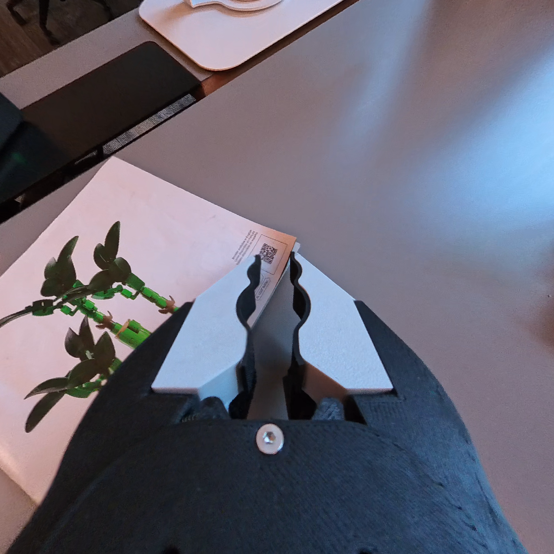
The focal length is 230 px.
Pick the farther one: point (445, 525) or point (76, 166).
Point (76, 166) is more distant.
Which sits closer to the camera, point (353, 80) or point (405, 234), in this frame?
Point (405, 234) is nearer.
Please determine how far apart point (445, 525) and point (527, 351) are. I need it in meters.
Somewhere around 0.150 metres.
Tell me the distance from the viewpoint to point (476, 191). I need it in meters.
Roughly 0.169 metres.
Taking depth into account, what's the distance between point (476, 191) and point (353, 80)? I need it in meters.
Roughly 0.145 metres in a straight line.
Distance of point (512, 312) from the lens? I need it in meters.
0.142 metres from the camera.
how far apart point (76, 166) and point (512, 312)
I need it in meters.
About 0.347 metres apart.
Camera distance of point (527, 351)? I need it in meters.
Maybe 0.134 metres.
